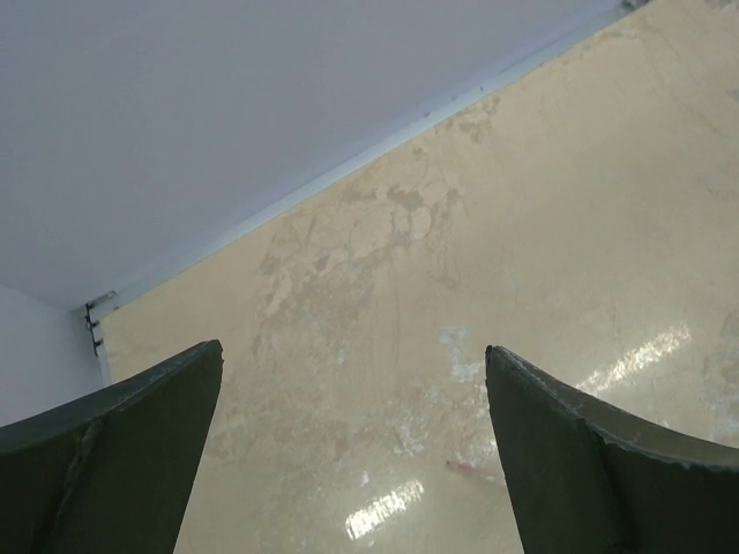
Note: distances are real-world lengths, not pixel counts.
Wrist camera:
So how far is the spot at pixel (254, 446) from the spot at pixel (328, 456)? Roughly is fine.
about 8 centimeters
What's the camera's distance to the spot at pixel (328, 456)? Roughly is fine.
about 42 centimeters
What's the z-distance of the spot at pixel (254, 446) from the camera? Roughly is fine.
about 44 centimeters
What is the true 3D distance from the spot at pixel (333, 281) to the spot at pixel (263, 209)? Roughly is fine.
about 15 centimeters
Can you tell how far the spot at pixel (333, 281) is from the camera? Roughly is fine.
about 50 centimeters
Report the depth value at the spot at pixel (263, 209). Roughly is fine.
about 57 centimeters
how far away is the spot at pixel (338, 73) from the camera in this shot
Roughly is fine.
about 50 centimeters
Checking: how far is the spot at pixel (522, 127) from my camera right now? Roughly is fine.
about 54 centimeters
